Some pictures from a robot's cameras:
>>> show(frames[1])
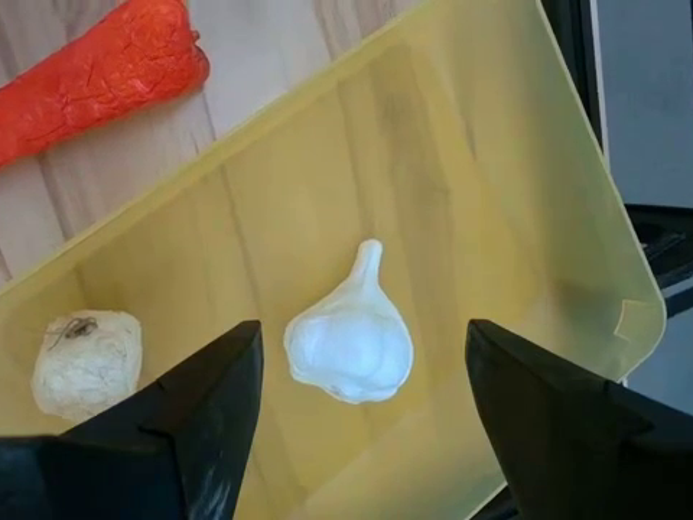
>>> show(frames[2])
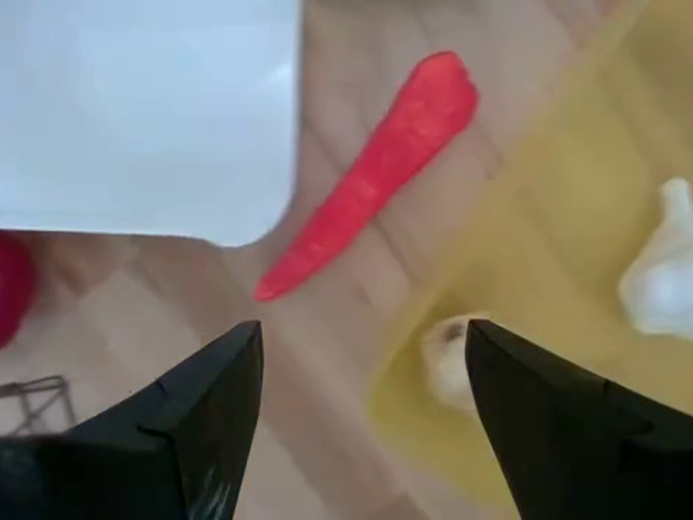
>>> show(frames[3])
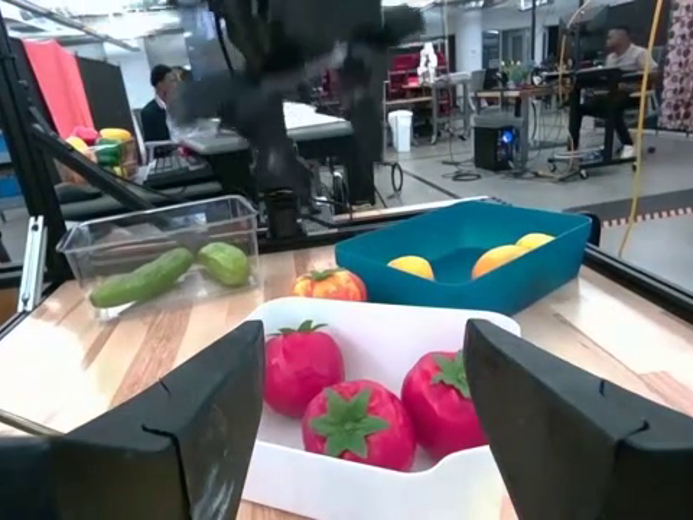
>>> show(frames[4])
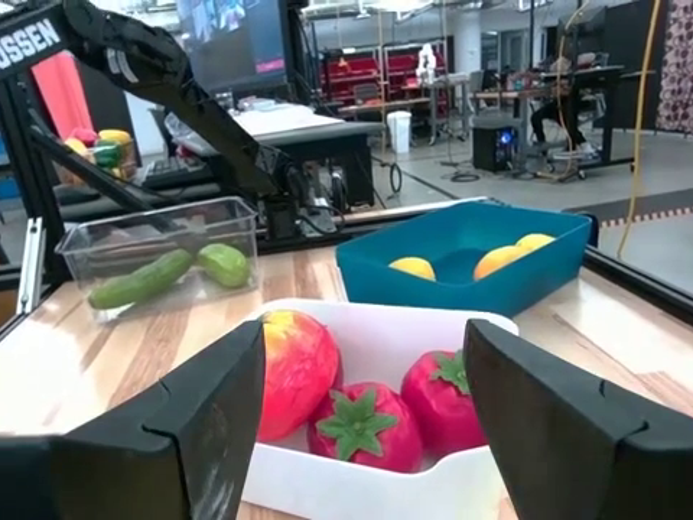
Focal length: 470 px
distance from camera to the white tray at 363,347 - 36.5 cm
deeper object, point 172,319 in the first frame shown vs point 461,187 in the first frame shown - point 461,187 in the first frame shown
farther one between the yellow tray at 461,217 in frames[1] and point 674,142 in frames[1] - point 674,142 in frames[1]
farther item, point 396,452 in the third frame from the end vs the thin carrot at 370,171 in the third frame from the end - point 396,452 in the third frame from the end
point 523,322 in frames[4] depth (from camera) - 47.8 cm
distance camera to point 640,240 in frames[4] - 292.2 cm
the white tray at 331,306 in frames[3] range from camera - 36.6 cm
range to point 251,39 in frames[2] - 23.5 cm
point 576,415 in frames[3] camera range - 6.8 cm
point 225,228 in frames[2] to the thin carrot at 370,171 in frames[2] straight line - 8.3 cm
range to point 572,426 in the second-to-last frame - 6.9 cm
